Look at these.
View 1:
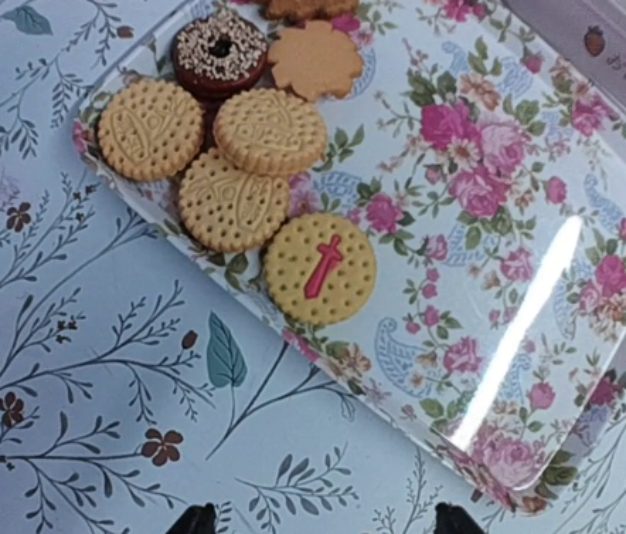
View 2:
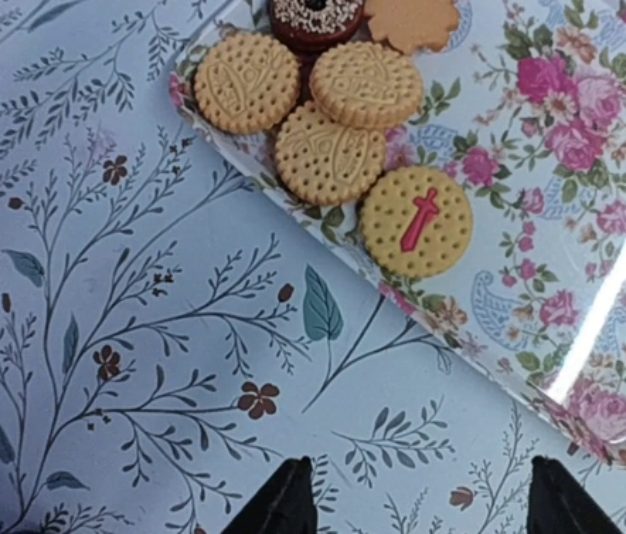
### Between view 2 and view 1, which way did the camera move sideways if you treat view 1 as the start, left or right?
left

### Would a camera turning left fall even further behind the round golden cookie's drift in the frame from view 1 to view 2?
yes

